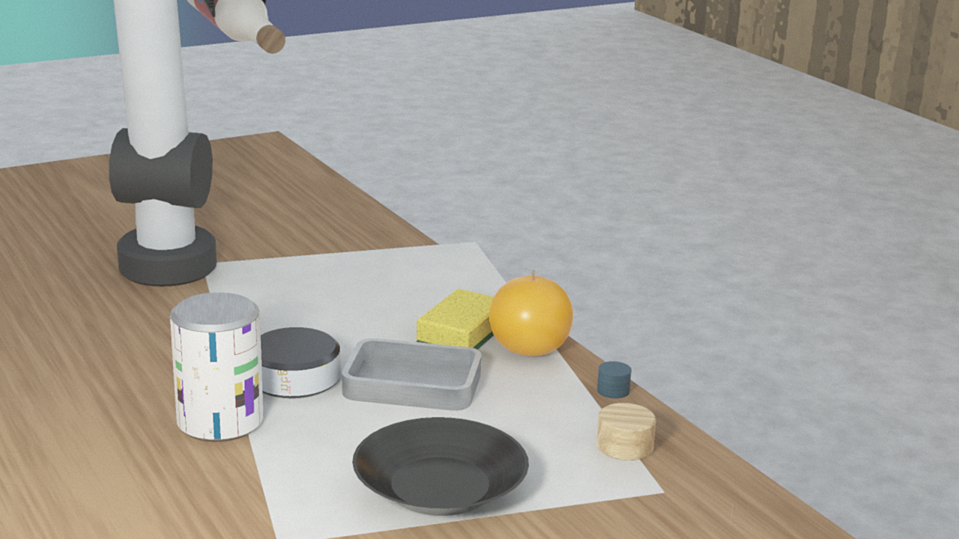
which is deeper the can at [299, 362] or the bottle at [244, 22]
Reply in plain English. The bottle is further away.
Need the closer of the spot at pixel [840, 340] and the tray at [412, 374] to the camera. Reply in plain English. The tray at [412, 374] is nearer.
Now find how far the sponge at [457, 320] is from the bottle at [244, 22]. In m, please. Reply in plain English. Best guess: 0.53 meters.
How much greater is the camera distance to the sponge at [457, 320] than to the spot at pixel [248, 326] (m)? Reply in plain English. Around 0.20 meters deeper.
Determine the distance from the tray at [412, 374] to the can at [299, 362]. In m, please. Reply in plain English. Around 0.11 meters, point to point.
How far away from the viewer does the spot at pixel [198, 278] sit (m)? Reply in plain English. That's 1.49 meters.
checking depth order, the spot at pixel [342, 118] or the spot at pixel [439, 382] nearer the camera? Reply in plain English. It's the spot at pixel [439, 382].
The spot at pixel [116, 168] — depth (m)? Reply in plain English. It's roughly 1.44 meters from the lens.
